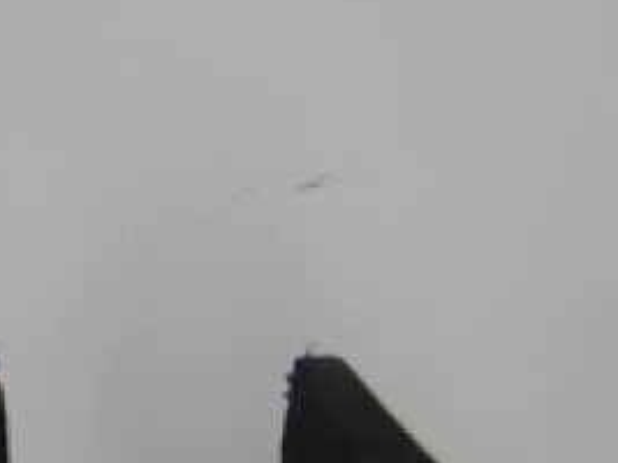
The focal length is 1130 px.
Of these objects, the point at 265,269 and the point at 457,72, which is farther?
the point at 457,72

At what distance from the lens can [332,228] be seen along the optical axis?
39.5 centimetres

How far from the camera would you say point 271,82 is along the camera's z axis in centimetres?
42.8

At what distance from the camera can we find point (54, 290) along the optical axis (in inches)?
14.45

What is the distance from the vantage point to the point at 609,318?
1.282 ft

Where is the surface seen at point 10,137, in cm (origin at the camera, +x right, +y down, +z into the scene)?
(-10.7, -3.4, 39.9)

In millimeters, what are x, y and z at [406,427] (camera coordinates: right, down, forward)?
(30, 61, 360)

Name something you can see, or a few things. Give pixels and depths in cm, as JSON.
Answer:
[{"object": "bare white table", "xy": [181, 54], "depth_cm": 42.9}]

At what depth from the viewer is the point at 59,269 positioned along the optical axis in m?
0.37

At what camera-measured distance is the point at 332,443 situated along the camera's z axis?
0.10 meters

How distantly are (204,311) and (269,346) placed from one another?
0.079ft

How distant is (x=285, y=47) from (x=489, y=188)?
0.309 feet

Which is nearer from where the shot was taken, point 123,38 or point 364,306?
point 364,306

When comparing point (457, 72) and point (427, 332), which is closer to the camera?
point (427, 332)

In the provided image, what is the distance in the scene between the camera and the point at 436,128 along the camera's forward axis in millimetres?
425

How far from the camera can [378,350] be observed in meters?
0.37

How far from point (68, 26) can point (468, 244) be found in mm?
172

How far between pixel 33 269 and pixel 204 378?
69 mm
